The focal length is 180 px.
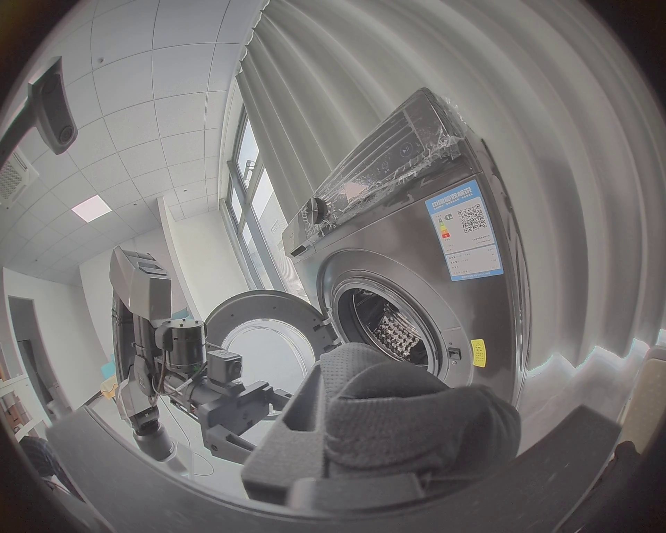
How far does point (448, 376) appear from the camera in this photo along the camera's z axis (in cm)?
26.8

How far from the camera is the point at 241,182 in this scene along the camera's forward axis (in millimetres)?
2589

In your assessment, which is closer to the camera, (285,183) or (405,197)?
(405,197)

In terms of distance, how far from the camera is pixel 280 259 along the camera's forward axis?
2.631 m

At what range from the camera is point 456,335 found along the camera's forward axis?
0.767 ft

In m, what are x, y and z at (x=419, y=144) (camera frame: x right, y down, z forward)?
(0.098, -0.139, 0.170)

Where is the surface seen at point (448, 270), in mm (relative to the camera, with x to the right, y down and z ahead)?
(149, 5, 210)

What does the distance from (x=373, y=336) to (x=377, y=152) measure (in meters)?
0.537

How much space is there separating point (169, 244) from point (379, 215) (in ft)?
11.605

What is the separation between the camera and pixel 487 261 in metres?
0.166

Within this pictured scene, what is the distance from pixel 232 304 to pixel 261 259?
2523 mm

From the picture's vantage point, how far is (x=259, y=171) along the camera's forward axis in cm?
200.9

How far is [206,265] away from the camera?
10.660ft

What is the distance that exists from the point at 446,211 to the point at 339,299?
0.350m

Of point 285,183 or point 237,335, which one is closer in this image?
point 237,335

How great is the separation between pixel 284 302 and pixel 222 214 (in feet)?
13.399

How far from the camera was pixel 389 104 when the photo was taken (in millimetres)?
521

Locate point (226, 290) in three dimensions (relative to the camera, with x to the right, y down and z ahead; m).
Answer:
(-2.189, 0.486, 3.359)

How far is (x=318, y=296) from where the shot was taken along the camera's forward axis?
0.563 metres

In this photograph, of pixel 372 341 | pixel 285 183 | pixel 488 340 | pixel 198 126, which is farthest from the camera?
pixel 198 126

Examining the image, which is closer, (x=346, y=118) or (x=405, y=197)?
(x=405, y=197)

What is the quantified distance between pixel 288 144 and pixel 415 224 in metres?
1.169

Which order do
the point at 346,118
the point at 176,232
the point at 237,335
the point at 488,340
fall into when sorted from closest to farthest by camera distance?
1. the point at 488,340
2. the point at 237,335
3. the point at 346,118
4. the point at 176,232
